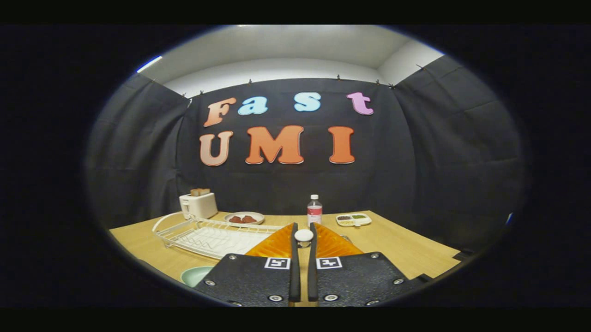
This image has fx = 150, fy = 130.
A straight line from the bottle at x=314, y=210 to the wooden table at x=406, y=249 would be 400 millimeters long.
From the lens, the bottle at x=314, y=210 is about 588 millimeters away.
From the lens, the toaster at x=198, y=204 is about 605 millimeters away.
From the look of it, the divided tray at x=353, y=219 is 654 millimeters from the camera.
Measured from the camera, the farther of the wooden table at x=406, y=249 and the point at x=292, y=75 is the point at x=292, y=75.
